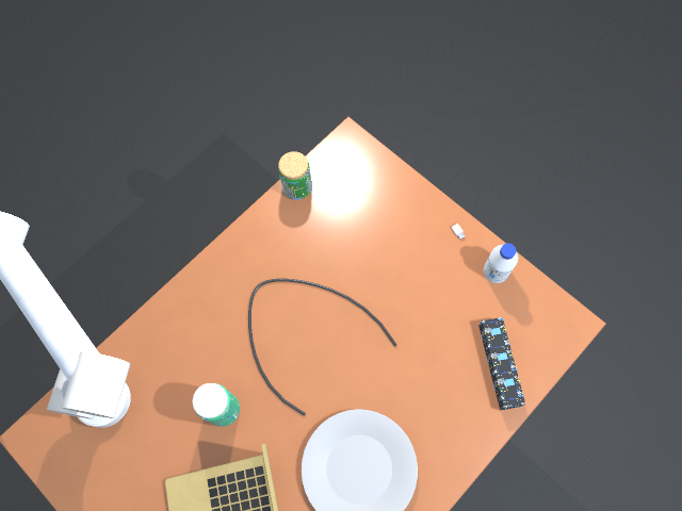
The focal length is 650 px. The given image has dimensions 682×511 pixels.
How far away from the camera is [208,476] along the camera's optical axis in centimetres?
127.4

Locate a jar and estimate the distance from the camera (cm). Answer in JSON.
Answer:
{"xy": [215, 405], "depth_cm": 120.0}

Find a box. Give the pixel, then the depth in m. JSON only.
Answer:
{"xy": [501, 364], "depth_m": 1.308}

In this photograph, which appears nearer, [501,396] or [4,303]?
[501,396]

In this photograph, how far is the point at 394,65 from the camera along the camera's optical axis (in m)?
2.55

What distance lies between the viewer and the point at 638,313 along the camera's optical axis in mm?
2170

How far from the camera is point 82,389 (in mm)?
1010

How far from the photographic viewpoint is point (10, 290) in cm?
112.3

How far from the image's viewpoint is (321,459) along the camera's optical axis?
4.210 ft

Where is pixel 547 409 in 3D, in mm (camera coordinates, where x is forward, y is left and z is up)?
(2068, -658, -491)

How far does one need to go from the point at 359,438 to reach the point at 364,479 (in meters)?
0.08

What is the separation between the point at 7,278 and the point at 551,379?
3.459 feet

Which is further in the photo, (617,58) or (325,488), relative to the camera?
(617,58)

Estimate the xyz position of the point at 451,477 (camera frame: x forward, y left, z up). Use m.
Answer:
(1.273, -0.216, -0.436)

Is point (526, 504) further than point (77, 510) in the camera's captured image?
Yes

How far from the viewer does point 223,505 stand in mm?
1254

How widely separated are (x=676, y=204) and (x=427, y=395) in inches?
58.35

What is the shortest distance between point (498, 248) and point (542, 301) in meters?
0.17

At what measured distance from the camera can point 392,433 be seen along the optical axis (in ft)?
4.24
